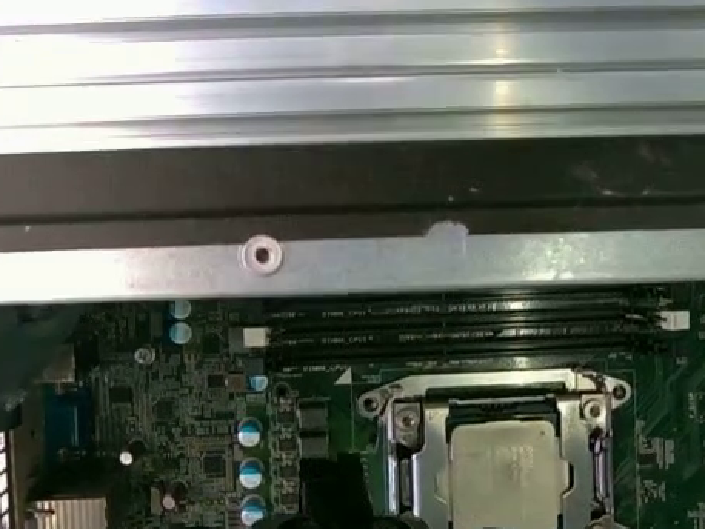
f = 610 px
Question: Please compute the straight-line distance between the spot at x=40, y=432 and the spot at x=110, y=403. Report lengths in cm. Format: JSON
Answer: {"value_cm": 2.6}

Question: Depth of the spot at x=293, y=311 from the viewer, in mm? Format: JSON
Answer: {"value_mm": 220}

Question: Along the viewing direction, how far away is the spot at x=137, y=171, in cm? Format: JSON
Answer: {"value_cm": 7.0}

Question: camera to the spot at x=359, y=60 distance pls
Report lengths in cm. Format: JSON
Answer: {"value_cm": 25.1}

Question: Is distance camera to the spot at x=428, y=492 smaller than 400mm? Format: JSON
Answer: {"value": true}

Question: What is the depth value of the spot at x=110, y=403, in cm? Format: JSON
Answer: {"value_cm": 21.6}

